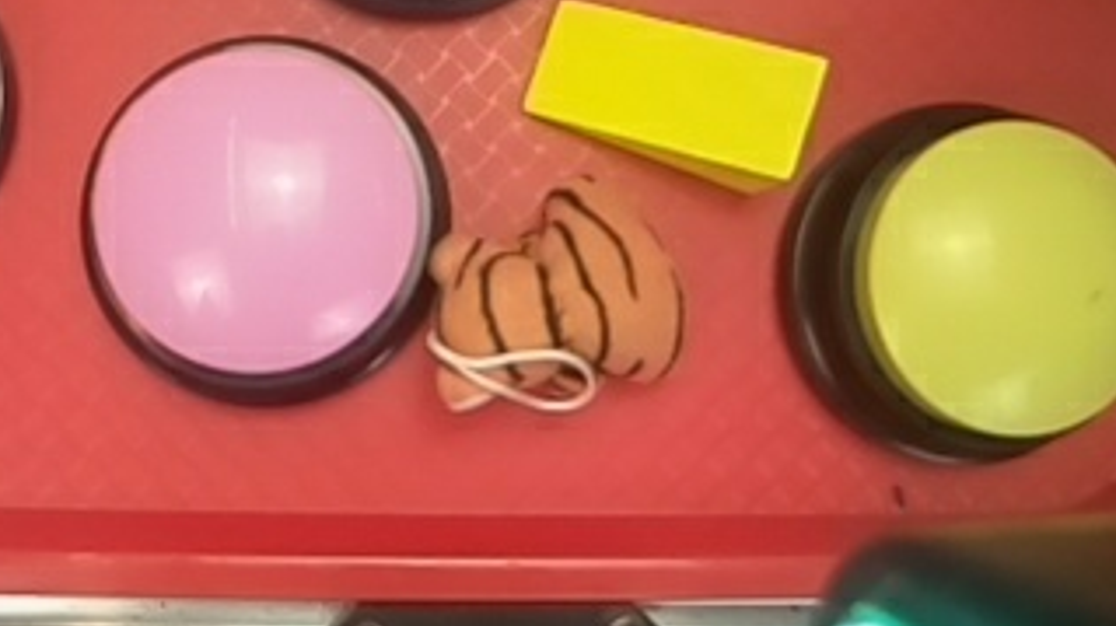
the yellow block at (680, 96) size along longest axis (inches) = 3
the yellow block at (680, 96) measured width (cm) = 3
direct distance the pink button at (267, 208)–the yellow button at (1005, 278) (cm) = 17
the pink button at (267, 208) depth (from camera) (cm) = 26
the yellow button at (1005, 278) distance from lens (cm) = 26
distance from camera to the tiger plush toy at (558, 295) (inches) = 10
